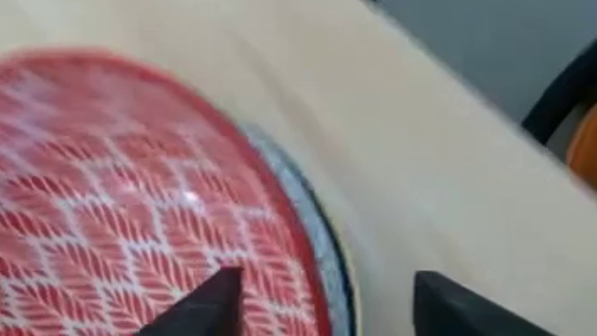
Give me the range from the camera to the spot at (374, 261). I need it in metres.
about 0.207 metres
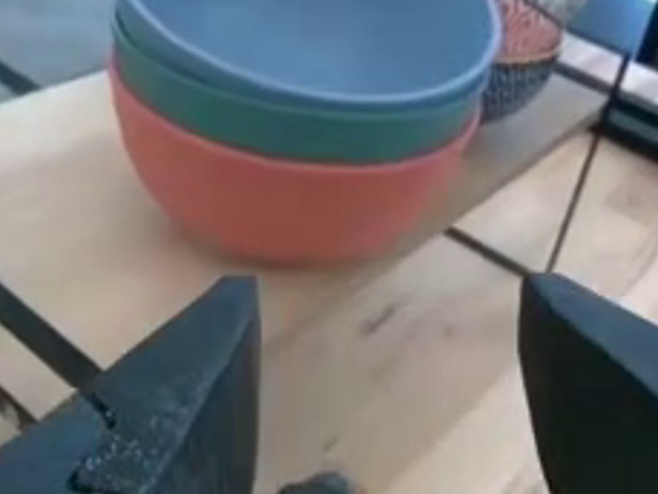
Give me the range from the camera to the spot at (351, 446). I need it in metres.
about 0.526 metres
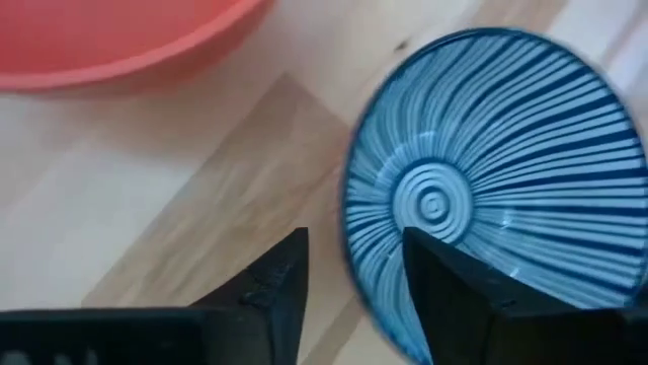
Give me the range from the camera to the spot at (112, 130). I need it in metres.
about 0.139 metres
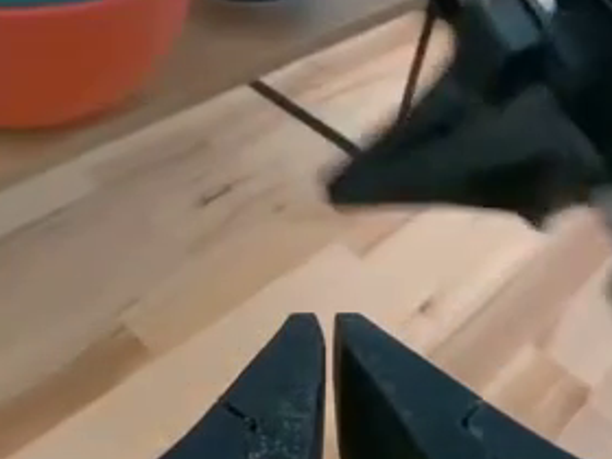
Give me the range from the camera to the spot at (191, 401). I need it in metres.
about 0.383 metres
